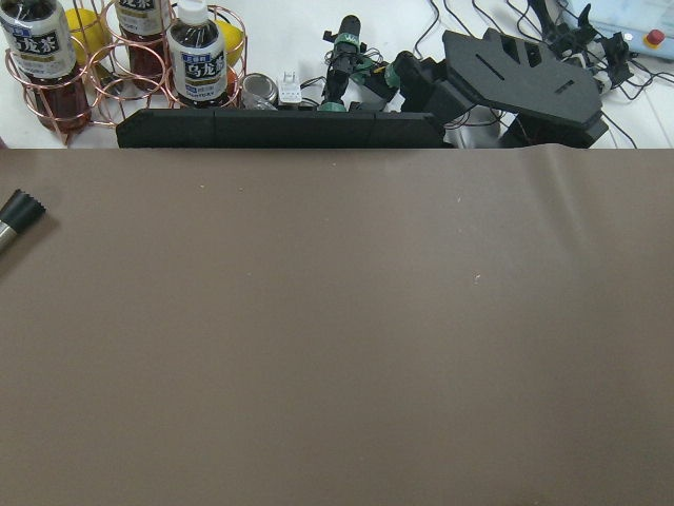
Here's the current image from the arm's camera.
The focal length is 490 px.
**Question:** how far away is the spot at pixel (589, 335) from the camera in this shot
A) 35.5 cm
B) 22.0 cm
C) 57.4 cm
D) 13.6 cm
**Answer:** C

**Question:** From where this photo was taken, how far away is the spot at pixel (620, 181)?
A) 67.8 cm
B) 117.4 cm
**Answer:** A

**Question:** I'm trying to figure out if the spot at pixel (630, 119) or the spot at pixel (228, 202) is closer to the camera. Which?
A) the spot at pixel (630, 119)
B) the spot at pixel (228, 202)
**Answer:** B

**Question:** What distance separates the spot at pixel (643, 303) from the camera?
A) 19.5 cm
B) 60.7 cm
C) 34.4 cm
**Answer:** B

**Question:** Is the spot at pixel (515, 280) or the spot at pixel (408, 424) the nearer one?
A) the spot at pixel (408, 424)
B) the spot at pixel (515, 280)
**Answer:** A

